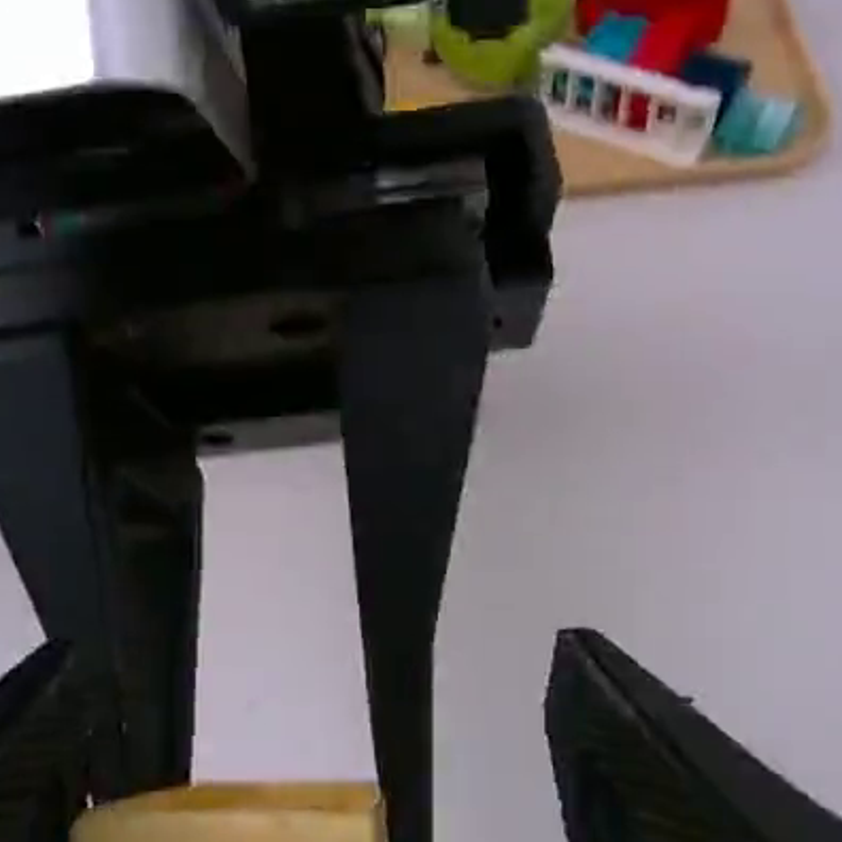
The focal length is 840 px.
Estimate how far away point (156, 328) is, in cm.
11.5
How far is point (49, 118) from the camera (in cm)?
7.8
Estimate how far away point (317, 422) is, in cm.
15.5
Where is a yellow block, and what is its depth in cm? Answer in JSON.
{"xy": [234, 836], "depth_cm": 8.3}
